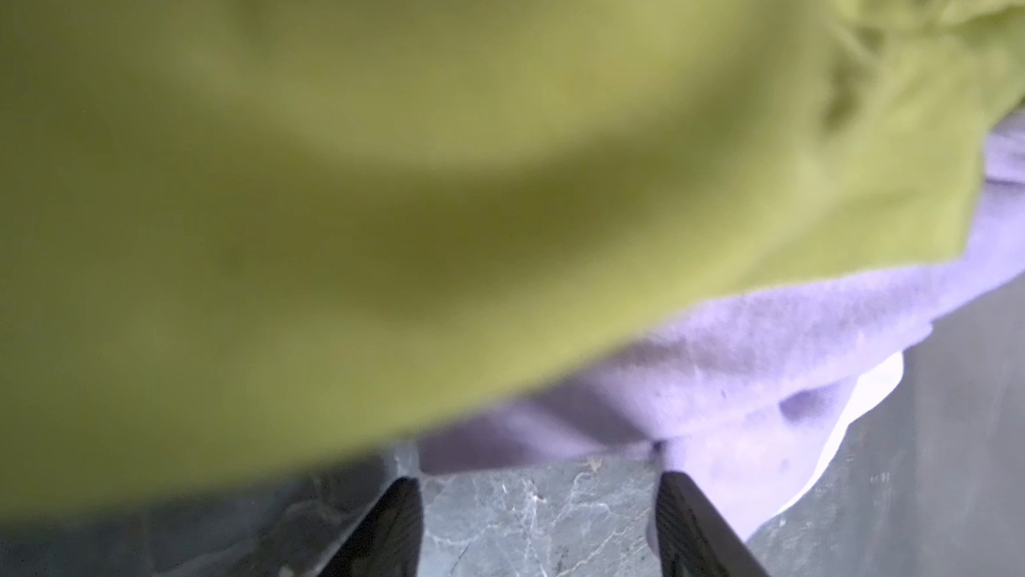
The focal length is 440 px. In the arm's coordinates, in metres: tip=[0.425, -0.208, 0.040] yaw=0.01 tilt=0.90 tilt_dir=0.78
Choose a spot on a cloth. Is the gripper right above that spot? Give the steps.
Cloth: pixel (729, 390)
Going straight down, the gripper lands at: (465, 477)
Error right in the picture ≈ 0.024 m
Error up in the picture ≈ 0.025 m
Picture right, in the arm's axes = (cos(yaw), sin(yaw)) = (cos(0.01), sin(0.01)) = (1.000, 0.010)
Picture up, in the arm's axes = (-sin(yaw), cos(yaw)) = (-0.010, 1.000)
Move = error right × picture right + error up × picture up = 0.024 × (1.000, 0.010) + 0.025 × (-0.010, 1.000) = (0.024, 0.025) m
New position = tip + move = (0.425, -0.208) + (0.024, 0.025) = (0.449, -0.183) m
Length of the move = √(0.024² + 0.025²) = 0.035 m
Lined up (within 0.02 m)? 0.035 ≥ 0.02, so no
